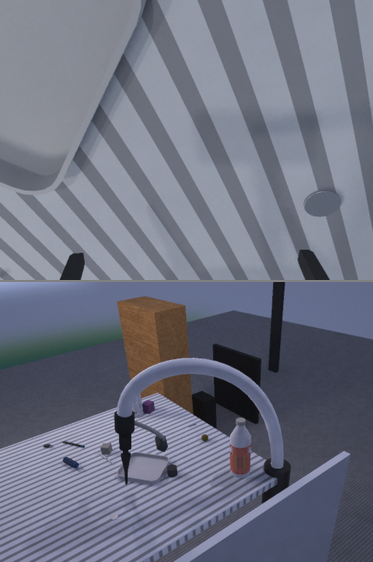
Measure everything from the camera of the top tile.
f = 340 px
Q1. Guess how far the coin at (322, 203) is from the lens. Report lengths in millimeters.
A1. 232 mm

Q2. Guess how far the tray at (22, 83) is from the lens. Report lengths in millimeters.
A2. 188 mm

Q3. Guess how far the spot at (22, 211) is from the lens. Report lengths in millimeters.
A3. 254 mm

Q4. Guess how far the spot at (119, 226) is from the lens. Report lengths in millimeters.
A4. 259 mm

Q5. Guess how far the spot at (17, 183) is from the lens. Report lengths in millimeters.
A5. 218 mm

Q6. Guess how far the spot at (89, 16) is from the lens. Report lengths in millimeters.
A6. 166 mm

